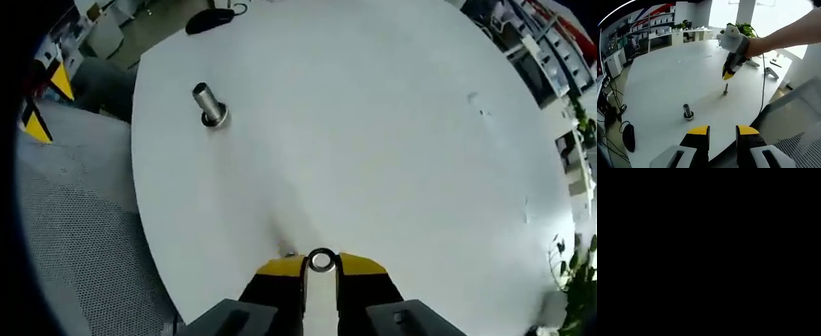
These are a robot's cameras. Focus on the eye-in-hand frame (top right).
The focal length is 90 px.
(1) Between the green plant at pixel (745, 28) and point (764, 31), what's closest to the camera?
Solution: The green plant at pixel (745, 28) is closer to the camera.
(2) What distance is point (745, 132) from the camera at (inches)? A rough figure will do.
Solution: The depth is 3 in.
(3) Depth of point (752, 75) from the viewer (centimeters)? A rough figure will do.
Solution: Maybe 53 cm.
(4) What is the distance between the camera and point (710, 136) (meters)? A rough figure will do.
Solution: Estimated at 0.25 m.
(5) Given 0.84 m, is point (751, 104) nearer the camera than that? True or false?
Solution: true
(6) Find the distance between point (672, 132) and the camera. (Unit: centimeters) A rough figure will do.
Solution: Maybe 25 cm.
